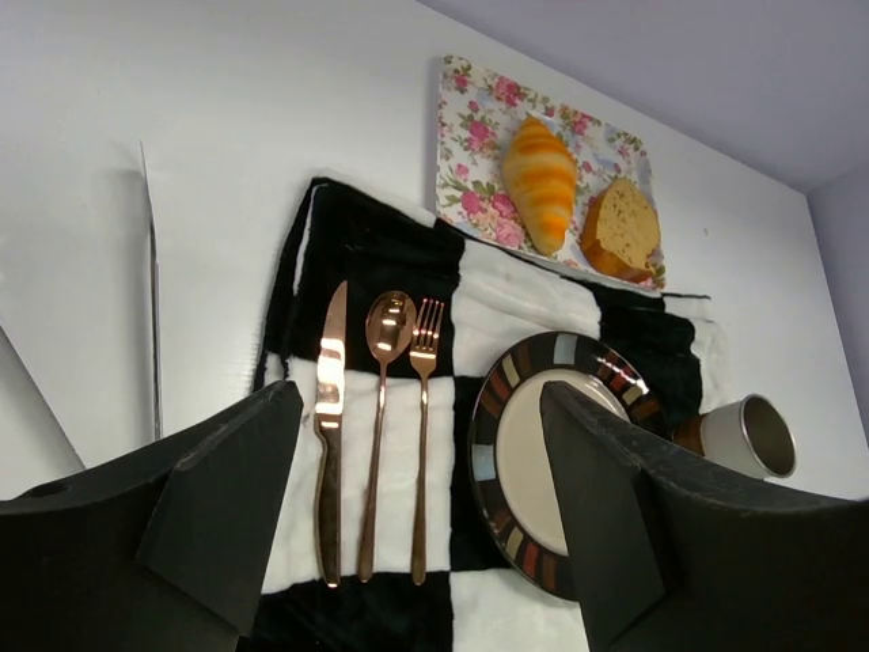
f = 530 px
The separation between the fingertips and the orange-yellow ridged croissant at (x=538, y=169) measures 0.418 m.
Relative to the jaws, the side-to-side position of the small metal cup at (x=743, y=435) is 0.274 m to the right.
The remaining forward travel before the fingers are even with the small metal cup at (x=743, y=435) is 0.139 m.
